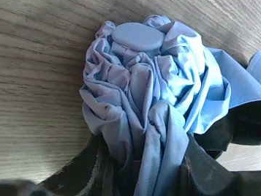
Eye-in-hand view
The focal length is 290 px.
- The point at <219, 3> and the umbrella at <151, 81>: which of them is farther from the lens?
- That would be the point at <219, 3>.
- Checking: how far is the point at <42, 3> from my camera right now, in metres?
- The point at <42, 3> sits about 0.103 m away.
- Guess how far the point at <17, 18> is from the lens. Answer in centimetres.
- About 10.0 cm.
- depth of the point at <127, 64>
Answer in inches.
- Looks like 4.5 in.
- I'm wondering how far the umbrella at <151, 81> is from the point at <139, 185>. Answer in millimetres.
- Best guess: 36 mm.
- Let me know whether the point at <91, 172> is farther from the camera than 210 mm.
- No
